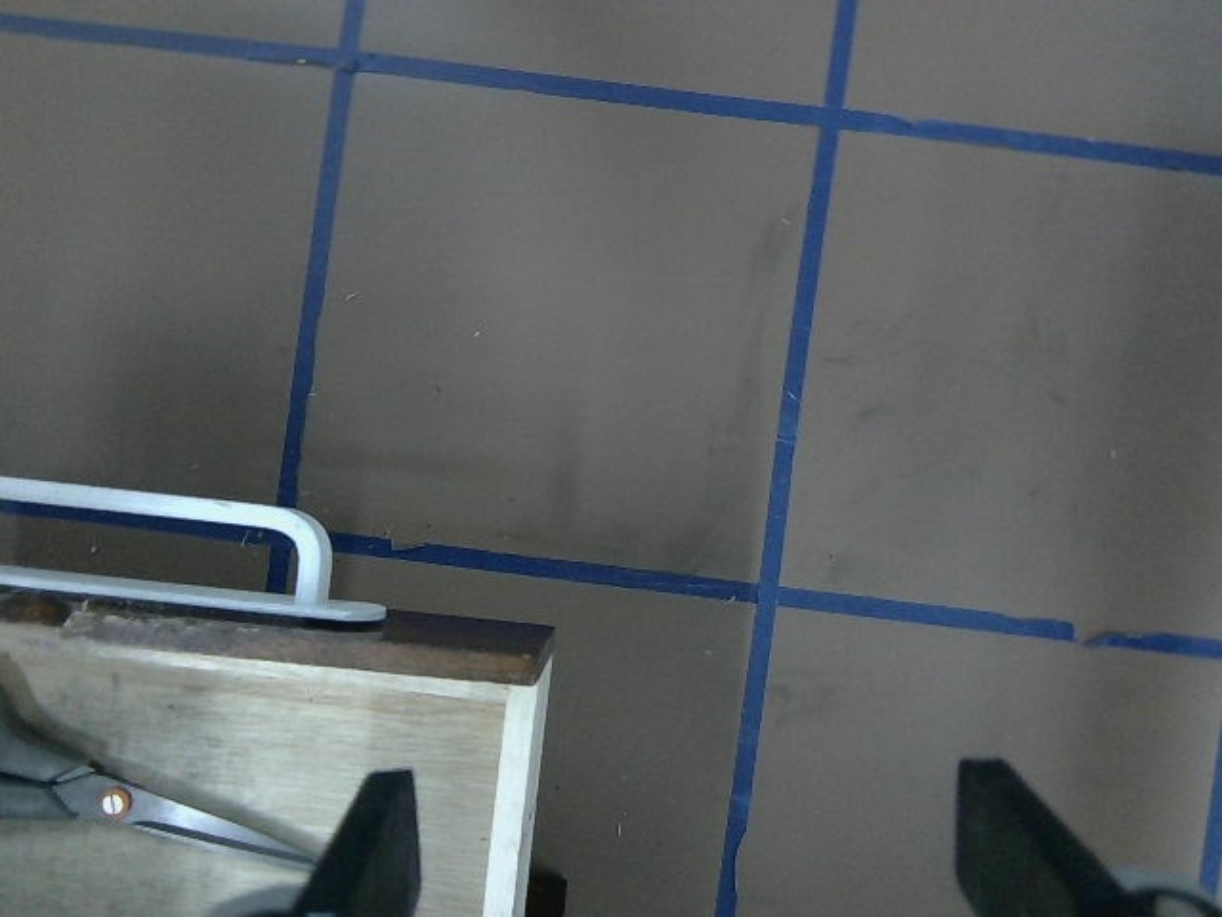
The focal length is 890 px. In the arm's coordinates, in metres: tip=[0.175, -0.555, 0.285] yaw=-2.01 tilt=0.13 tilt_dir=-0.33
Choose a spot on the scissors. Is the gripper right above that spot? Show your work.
Scissors: at (48, 782)
Where the gripper would land: (653, 593)
Gap right in the picture ≈ -0.224 m
Gap up in the picture ≈ -0.049 m
Picture right, in the arm's axes = (cos(yaw), sin(yaw)) = (cos(-2.01), sin(-2.01)) = (-0.425, -0.905)
Picture up, in the arm's axes = (-sin(yaw), cos(yaw)) = (0.905, -0.425)
Move = gap right × picture right + gap up × picture up = -0.224 × (-0.425, -0.905) + (-0.049) × (0.905, -0.425) = (0.051, 0.224) m
New position = tip + move = (0.175, -0.555) + (0.051, 0.224) = (0.226, -0.331) m
Length of the move = √(0.051² + 0.224²) = 0.230 m
Lined up (within 0.02 m)? 0.230 ≥ 0.02, so no
